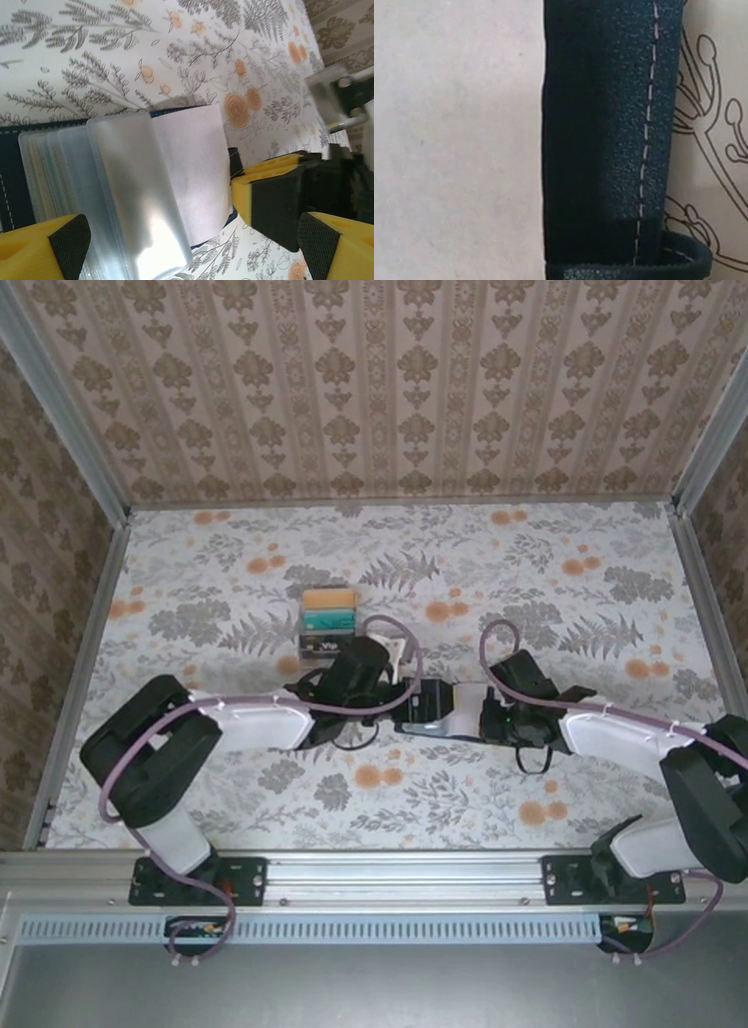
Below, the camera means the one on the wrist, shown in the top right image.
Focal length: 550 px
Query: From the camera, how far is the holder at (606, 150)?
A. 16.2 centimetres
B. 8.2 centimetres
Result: B.
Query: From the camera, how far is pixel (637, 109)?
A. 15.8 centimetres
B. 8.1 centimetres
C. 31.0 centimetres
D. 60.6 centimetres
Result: B.
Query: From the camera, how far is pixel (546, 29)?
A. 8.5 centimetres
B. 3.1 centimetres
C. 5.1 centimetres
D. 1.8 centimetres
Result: A.
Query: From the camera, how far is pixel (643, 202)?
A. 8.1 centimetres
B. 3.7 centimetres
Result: A.
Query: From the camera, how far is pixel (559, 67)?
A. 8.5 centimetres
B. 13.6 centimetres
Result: A.
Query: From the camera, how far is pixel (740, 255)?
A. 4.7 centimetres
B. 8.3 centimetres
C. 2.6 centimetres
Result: B.
